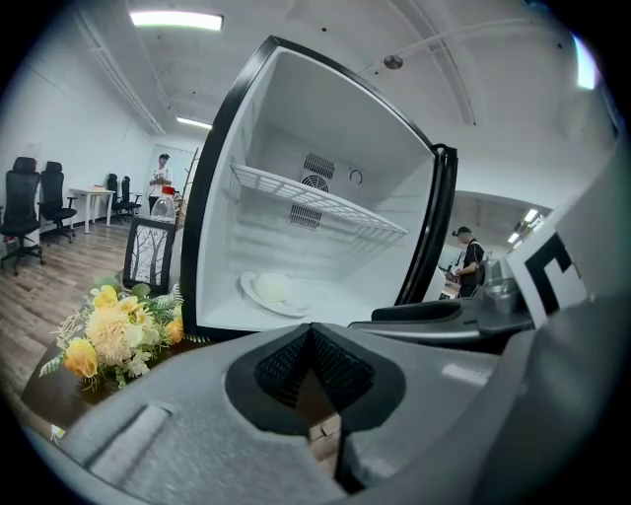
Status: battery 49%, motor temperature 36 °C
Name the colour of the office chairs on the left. black
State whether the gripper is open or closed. closed, with its tips together
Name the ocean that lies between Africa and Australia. the Indian Ocean
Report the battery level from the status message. 49%
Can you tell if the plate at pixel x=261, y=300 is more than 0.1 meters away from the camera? Yes.
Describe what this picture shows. A gripper faces an open, nearly empty small fridge with a plate inside, beside a bunch of flowers, in a white room with two people in the background.
